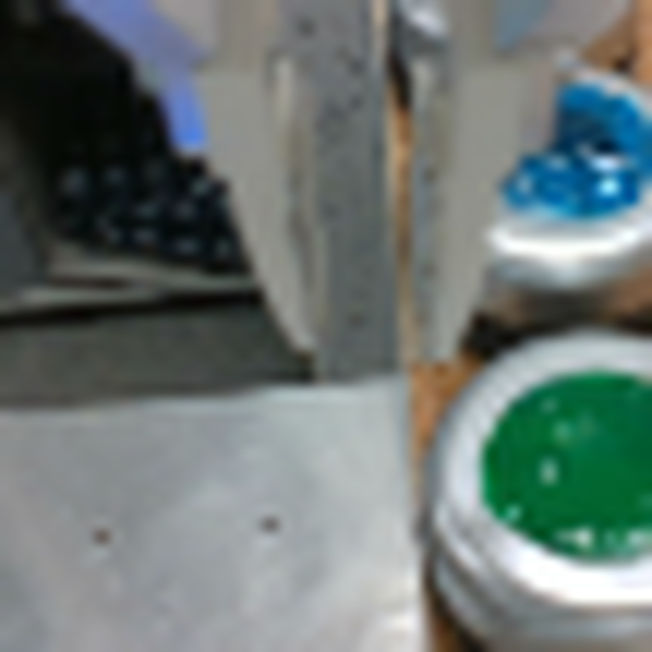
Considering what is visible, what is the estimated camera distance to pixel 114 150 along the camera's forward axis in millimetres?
1919

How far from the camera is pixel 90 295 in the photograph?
1.88 metres

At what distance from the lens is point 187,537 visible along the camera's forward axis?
773 mm

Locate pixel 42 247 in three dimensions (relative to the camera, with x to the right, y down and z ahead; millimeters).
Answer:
(-411, -115, 1881)

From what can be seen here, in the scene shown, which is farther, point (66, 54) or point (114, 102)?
point (114, 102)

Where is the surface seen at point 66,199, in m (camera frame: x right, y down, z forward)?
(-0.377, -0.186, 1.883)

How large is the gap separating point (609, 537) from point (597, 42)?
0.14 m

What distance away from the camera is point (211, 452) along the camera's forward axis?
80.6cm

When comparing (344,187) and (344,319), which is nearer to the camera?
(344,187)

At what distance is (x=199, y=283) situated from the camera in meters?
1.87

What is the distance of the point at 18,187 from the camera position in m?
1.80

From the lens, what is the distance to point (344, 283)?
4.277 ft

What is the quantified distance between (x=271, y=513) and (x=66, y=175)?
1.23m

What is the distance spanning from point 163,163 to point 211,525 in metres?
1.19

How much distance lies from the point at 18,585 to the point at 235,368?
1.07 m

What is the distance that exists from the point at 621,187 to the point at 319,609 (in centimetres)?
50.2

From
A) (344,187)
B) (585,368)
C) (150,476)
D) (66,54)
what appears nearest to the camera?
(585,368)

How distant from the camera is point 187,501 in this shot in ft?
2.59

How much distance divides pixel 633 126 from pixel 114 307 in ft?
5.47

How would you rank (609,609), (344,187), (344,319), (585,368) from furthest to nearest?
(344,319) > (344,187) > (585,368) > (609,609)

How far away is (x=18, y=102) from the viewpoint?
71.34 inches

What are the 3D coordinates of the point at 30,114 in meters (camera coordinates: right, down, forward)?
(-0.421, -0.304, 1.846)

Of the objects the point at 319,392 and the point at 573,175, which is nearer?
the point at 573,175
